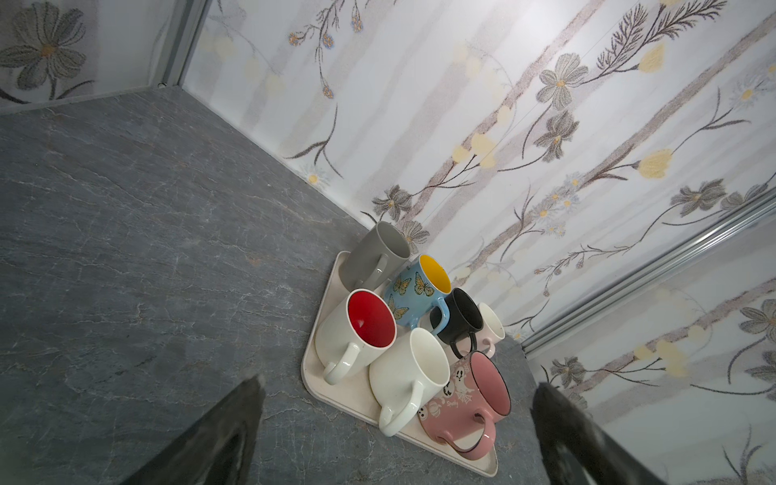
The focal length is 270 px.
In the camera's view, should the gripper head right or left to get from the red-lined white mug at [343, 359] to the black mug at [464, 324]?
right
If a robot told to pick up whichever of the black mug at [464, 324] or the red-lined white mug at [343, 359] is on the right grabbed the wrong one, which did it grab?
the red-lined white mug
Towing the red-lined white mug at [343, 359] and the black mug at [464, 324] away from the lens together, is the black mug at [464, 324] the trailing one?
no
